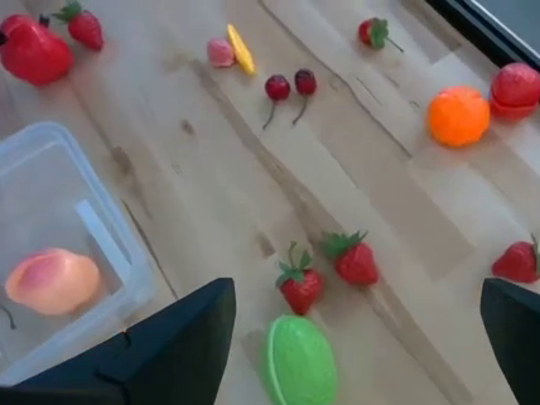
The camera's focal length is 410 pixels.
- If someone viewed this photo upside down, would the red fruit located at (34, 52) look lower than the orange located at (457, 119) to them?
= yes
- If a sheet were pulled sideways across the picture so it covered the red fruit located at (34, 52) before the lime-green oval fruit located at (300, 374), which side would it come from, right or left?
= left
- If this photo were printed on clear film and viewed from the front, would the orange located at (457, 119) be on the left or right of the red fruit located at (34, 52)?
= right
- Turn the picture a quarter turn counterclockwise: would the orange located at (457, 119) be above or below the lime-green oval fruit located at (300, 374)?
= above
